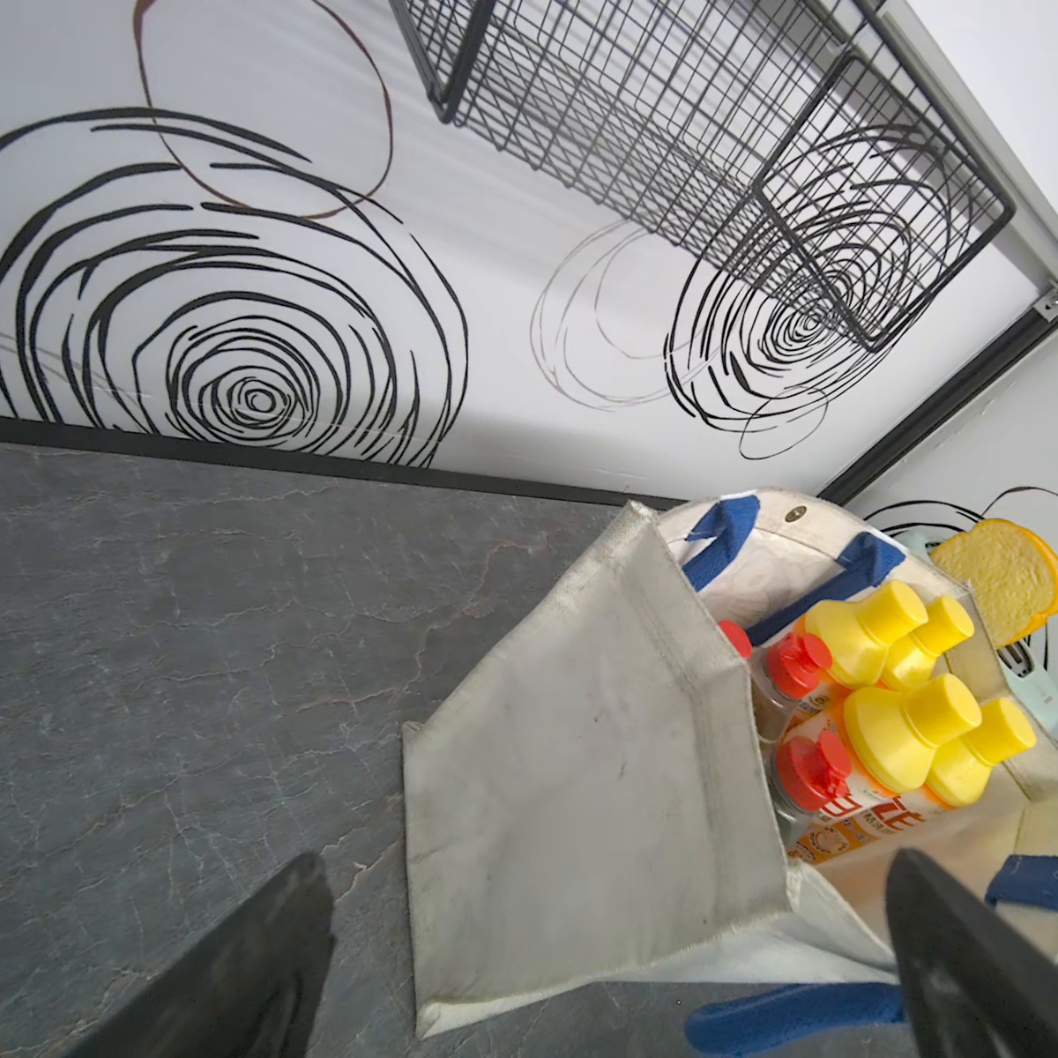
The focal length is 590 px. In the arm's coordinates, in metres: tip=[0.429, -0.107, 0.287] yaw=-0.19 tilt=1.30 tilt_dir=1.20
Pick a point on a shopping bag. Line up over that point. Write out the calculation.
Shopping bag: at (591, 777)
Spot straight below the gripper: (255, 1053)
Gap right in the picture ~ 0.074 m
Gap up in the picture ~ 0.076 m
Picture right, in the arm's axes = (cos(yaw), sin(yaw)) = (cos(-0.19), sin(-0.19)) = (0.982, -0.189)
Picture up, in the arm's axes = (-sin(yaw), cos(yaw)) = (0.189, 0.982)
Move = gap right * picture right + gap up * picture up = 0.074 * (0.982, -0.189) + 0.076 * (0.189, 0.982) = (0.087, 0.061) m
New position = tip + move = (0.429, -0.107) + (0.087, 0.061) = (0.516, -0.046) m
Distance to move = sqrt(0.087**2 + 0.061**2) = 0.106 m
Lined up before moving (within 0.02 m)? 0.106 >= 0.02, so no
